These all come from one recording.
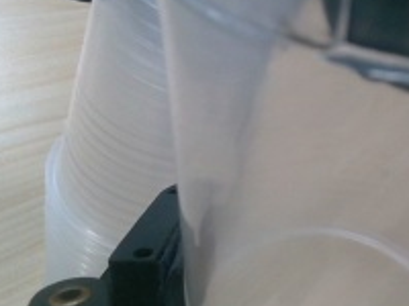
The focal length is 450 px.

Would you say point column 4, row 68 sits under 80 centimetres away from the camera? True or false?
true
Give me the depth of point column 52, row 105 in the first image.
32.2 centimetres
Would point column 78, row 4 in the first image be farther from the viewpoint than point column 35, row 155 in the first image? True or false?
true
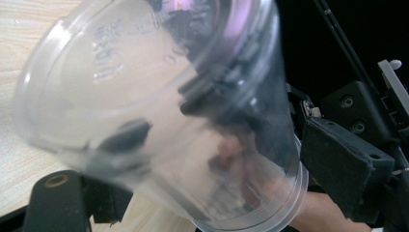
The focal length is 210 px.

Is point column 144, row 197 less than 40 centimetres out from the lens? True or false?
true
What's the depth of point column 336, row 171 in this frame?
7.2 centimetres
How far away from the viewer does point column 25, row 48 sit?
19.0 centimetres
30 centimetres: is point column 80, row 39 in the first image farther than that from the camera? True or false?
true
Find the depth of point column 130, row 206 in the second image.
19.6 centimetres
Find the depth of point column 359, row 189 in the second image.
6.2 centimetres
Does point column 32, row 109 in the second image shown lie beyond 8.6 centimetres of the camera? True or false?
true
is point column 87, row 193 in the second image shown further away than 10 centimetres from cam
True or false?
false
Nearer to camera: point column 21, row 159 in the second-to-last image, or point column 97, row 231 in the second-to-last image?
point column 97, row 231 in the second-to-last image
